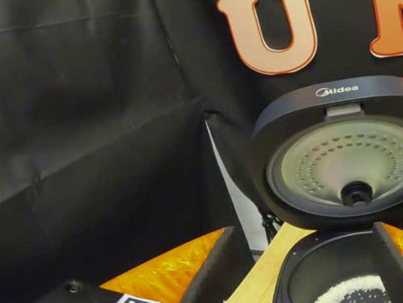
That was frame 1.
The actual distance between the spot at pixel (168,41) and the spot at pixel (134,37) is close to 16.7 centimetres.
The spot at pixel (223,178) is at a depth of 121.5 centimetres.
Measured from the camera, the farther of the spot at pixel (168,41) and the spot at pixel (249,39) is the spot at pixel (168,41).
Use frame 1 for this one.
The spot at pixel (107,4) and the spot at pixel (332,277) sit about 102.2 centimetres from each other.
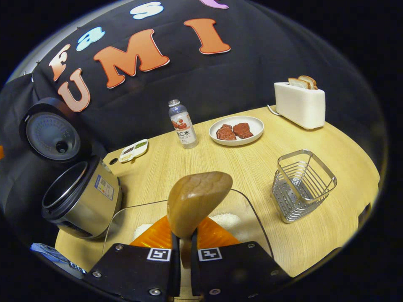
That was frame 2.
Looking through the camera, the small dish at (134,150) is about 57.1 centimetres away.
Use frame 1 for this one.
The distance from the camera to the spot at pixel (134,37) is 91.8 centimetres.
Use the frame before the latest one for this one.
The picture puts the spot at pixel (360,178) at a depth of 32.1 centimetres.
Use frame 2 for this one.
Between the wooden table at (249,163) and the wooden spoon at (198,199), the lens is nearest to the wooden spoon.
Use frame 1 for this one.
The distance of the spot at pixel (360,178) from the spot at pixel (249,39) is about 67.3 centimetres.
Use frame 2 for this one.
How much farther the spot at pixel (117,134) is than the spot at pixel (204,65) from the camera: 15.6 centimetres.
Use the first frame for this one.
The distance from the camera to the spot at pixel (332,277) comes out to 37.2 centimetres.
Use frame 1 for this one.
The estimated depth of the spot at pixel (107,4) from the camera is 83.0 centimetres.
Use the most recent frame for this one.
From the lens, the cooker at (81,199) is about 16.8 centimetres away.
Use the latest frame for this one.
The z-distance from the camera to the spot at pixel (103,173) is 27.4 centimetres.
